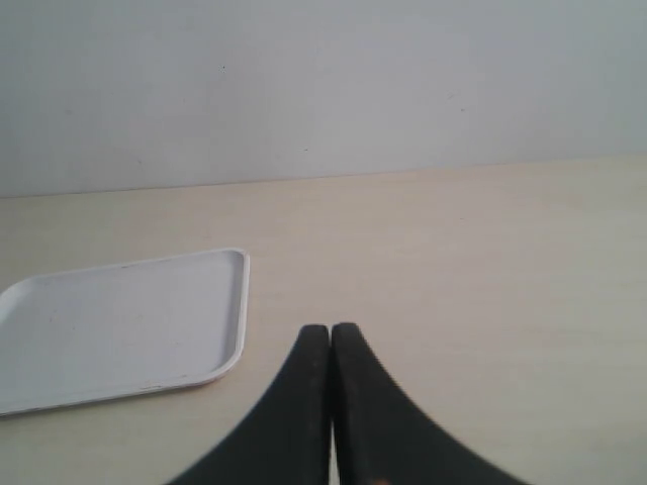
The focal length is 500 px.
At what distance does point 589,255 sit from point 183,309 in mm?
392

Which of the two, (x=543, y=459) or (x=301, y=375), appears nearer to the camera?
(x=301, y=375)

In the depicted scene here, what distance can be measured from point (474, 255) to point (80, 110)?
1.788 feet

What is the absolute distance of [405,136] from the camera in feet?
2.17

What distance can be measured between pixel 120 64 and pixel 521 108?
509 mm

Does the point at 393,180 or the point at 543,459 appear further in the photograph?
the point at 393,180

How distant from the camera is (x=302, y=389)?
0.283 ft

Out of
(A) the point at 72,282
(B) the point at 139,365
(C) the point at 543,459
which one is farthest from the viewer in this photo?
(A) the point at 72,282

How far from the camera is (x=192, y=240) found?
57.8cm

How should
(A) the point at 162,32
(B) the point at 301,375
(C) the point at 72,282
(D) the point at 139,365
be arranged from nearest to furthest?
1. (B) the point at 301,375
2. (D) the point at 139,365
3. (C) the point at 72,282
4. (A) the point at 162,32

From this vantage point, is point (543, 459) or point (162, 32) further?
point (162, 32)

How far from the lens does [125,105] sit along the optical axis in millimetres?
671

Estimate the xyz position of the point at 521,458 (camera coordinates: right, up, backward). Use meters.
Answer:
(0.122, -0.144, -0.309)

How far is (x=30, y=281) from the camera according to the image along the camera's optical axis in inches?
20.57

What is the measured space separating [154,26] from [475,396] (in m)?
0.54

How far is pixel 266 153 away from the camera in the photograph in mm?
693

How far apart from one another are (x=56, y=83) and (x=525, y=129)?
24.17 inches

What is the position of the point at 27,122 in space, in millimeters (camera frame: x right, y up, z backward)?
(-407, 140, -696)

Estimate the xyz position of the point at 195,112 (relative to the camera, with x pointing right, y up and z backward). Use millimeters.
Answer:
(-169, 148, -668)

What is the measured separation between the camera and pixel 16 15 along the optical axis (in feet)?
2.04

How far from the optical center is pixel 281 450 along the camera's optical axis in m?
0.07

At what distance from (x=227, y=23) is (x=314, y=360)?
58.1cm

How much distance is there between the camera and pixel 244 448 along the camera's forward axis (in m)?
0.07
